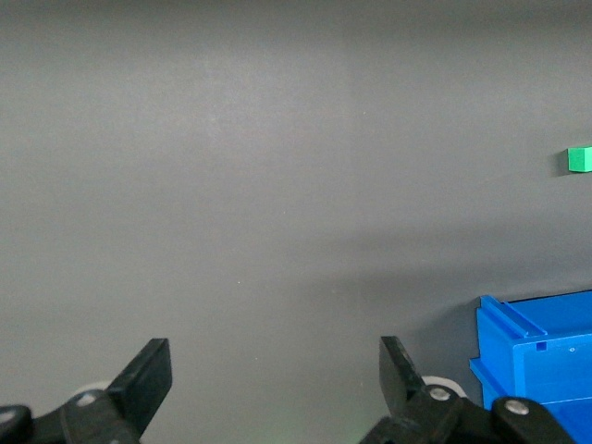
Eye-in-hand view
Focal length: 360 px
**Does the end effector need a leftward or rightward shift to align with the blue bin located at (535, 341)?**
right

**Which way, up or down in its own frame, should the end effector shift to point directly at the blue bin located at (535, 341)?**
down

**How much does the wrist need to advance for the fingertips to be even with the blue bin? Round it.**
11 in

